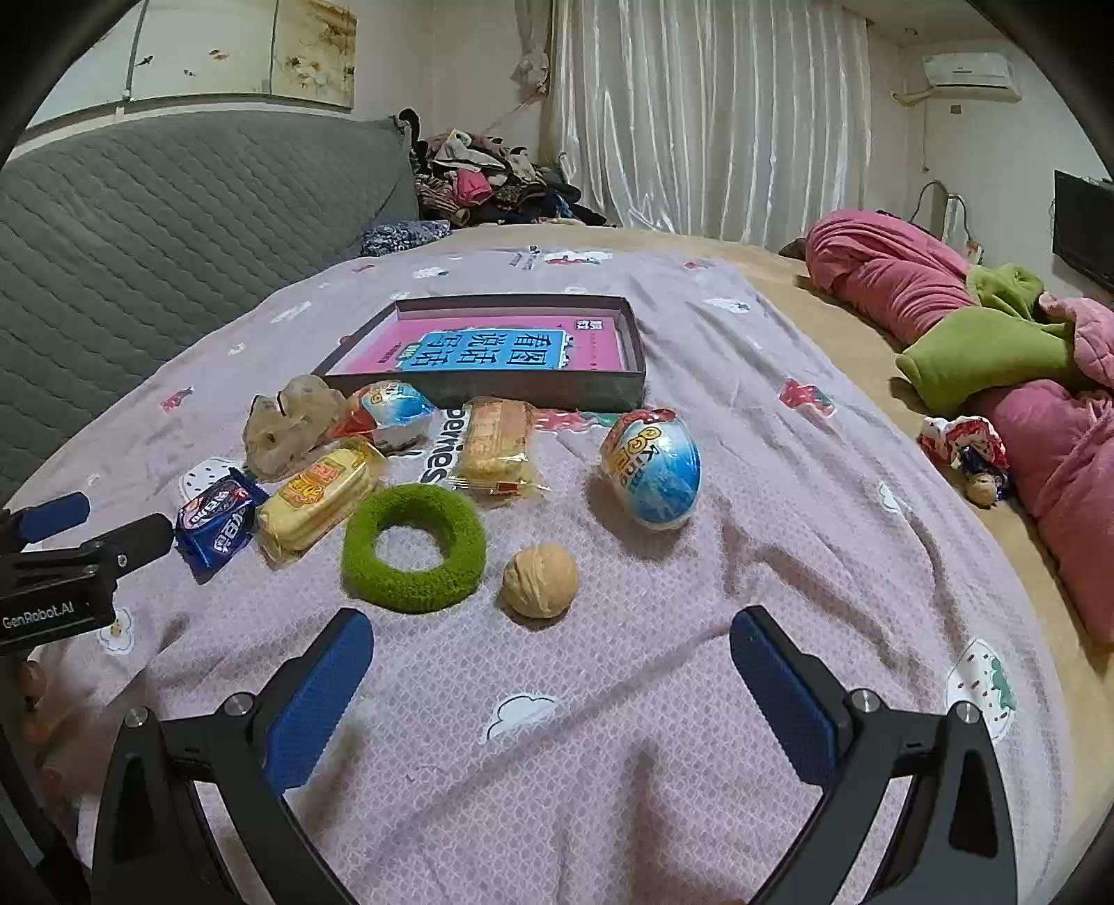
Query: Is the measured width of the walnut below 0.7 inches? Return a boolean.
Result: False
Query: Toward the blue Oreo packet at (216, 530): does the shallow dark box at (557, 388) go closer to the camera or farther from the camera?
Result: Closer
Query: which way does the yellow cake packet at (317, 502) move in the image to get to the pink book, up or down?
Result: Up
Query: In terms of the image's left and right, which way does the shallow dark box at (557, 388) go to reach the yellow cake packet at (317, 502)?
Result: Left
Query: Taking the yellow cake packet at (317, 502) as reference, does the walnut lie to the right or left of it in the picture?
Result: Right
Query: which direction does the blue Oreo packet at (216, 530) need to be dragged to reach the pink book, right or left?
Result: Right
